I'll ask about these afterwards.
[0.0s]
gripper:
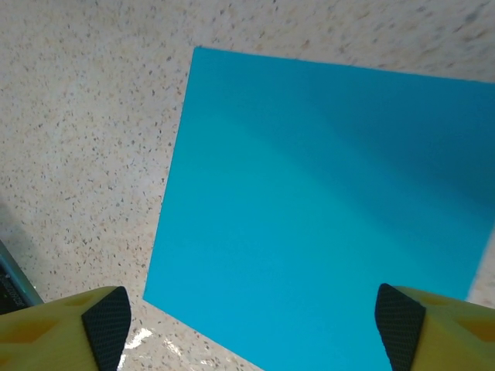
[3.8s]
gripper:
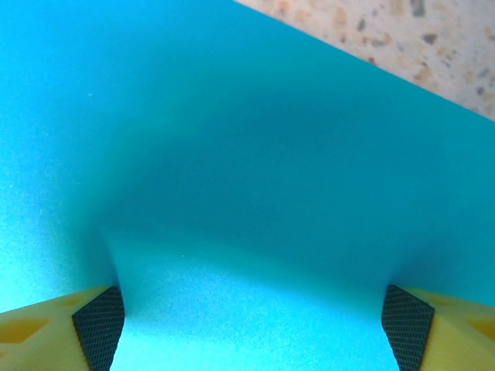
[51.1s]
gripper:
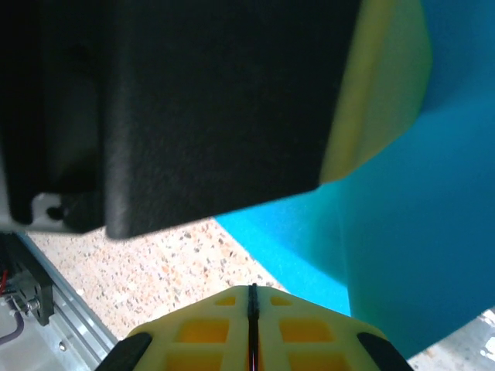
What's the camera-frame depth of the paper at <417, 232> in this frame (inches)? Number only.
3.2
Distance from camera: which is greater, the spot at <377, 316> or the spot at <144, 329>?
spot at <377, 316>
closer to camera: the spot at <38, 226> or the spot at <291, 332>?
spot at <38, 226>
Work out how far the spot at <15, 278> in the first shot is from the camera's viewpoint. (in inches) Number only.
11.7
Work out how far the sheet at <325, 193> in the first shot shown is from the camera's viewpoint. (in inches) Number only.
6.8
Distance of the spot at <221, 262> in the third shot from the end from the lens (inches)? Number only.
8.0
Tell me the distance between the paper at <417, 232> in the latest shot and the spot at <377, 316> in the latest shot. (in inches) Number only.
1.3
